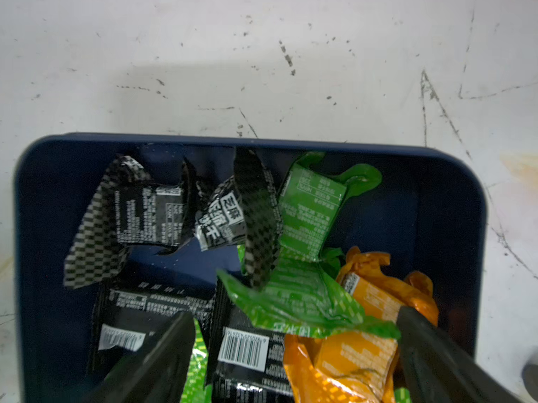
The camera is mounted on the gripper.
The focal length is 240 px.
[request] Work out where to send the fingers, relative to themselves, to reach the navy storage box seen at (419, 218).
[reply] Along the gripper's own axes, the navy storage box is offset from the fingertips by 7.3 cm to the right, 1.1 cm up and 5.5 cm forward.
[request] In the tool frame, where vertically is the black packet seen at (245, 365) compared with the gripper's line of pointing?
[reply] The gripper's vertical error to the black packet seen at (245, 365), expressed in its own frame, is 4.5 cm down.
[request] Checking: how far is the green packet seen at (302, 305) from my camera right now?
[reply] The range from the camera to the green packet seen at (302, 305) is 10.1 cm.
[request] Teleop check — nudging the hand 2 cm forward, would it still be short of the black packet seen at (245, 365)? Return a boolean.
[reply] false
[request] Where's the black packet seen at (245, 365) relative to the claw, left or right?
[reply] Compared with the jaws, the black packet seen at (245, 365) is off to the left.
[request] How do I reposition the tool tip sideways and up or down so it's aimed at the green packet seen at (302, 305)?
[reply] Lining up the fingers on the green packet seen at (302, 305) means moving them 0.3 cm to the right and 0.1 cm up.
